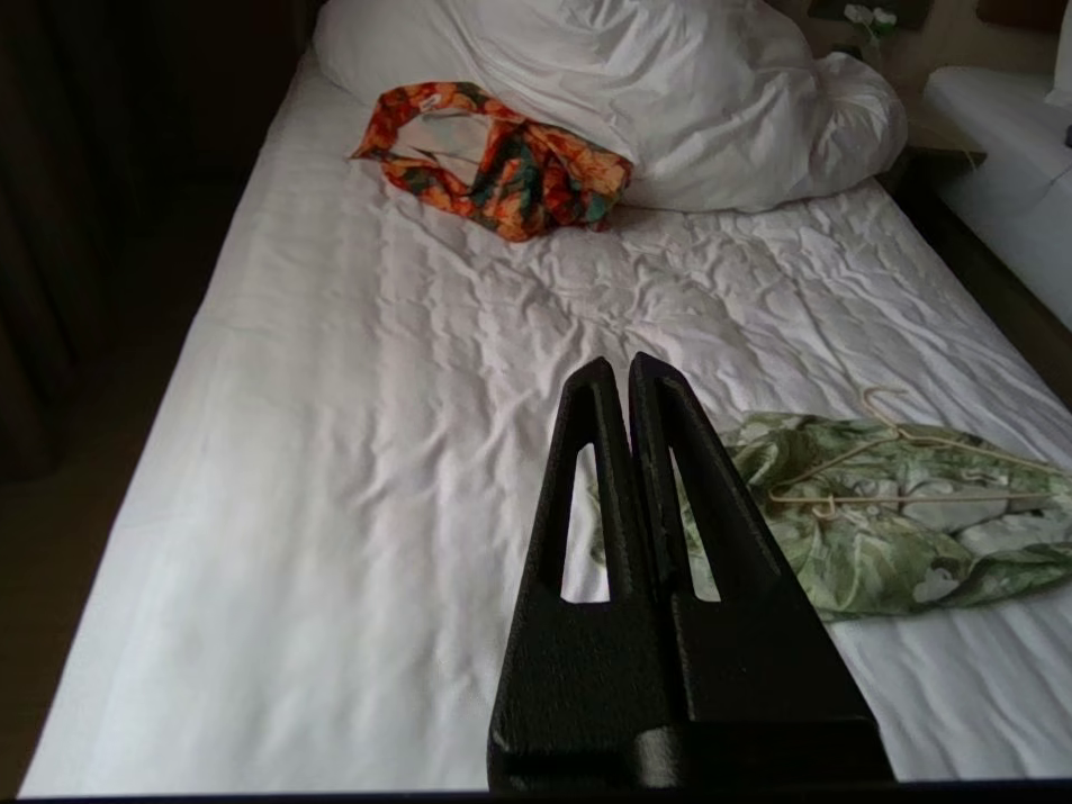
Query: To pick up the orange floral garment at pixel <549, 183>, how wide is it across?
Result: The orange floral garment at pixel <549, 183>: about 18.7 cm.
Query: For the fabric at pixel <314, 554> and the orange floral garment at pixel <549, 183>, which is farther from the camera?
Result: It's the orange floral garment.
